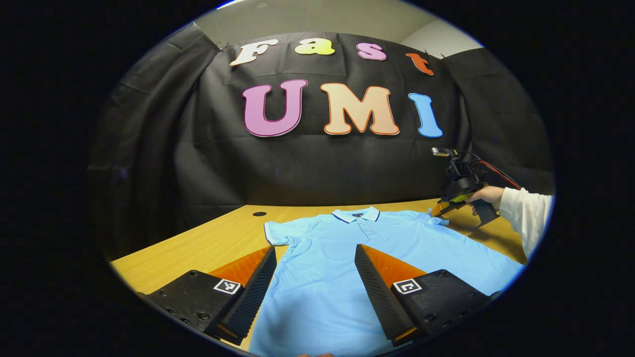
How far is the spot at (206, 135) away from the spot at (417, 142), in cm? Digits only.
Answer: 99.1
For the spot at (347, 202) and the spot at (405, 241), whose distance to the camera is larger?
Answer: spot at (347, 202)
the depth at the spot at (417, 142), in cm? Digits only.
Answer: 60.2
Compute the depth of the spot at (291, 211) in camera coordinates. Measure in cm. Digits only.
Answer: 57.9
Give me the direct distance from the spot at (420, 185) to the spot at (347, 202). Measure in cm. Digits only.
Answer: 36.1
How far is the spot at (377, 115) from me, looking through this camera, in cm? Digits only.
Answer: 59.6
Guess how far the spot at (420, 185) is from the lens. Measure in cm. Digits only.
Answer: 61.9
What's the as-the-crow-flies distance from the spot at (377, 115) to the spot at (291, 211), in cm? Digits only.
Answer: 57.9
